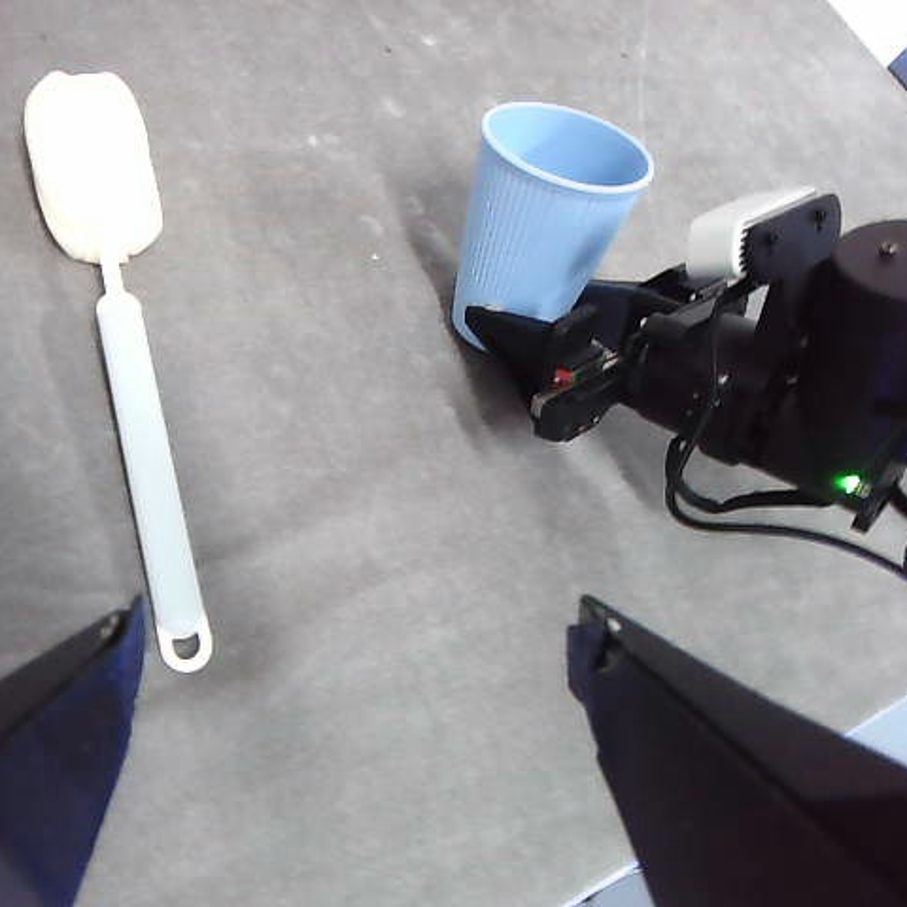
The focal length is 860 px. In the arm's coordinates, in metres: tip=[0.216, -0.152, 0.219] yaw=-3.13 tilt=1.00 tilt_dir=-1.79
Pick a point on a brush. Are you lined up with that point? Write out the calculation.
Brush: at (127, 405)
Spot straight below the gripper: (157, 858)
Gap right in the picture ~ -0.038 m
Gap up in the picture ~ 0.166 m
Picture right, in the arm's axes = (cos(yaw), sin(yaw)) = (cos(-3.13), sin(-3.13)) = (-1.000, -0.012)
Picture up, in the arm's axes = (-sin(yaw), cos(yaw)) = (0.012, -1.000)
Move = gap right * picture right + gap up * picture up = -0.038 * (-1.000, -0.012) + 0.166 * (0.012, -1.000) = (0.040, -0.166) m
New position = tip + move = (0.216, -0.152) + (0.040, -0.166) = (0.256, -0.318) m
Length of the move = sqrt(0.040**2 + (-0.166)**2) = 0.171 m
Lined up (within 0.02 m)? 0.171 >= 0.02, so no
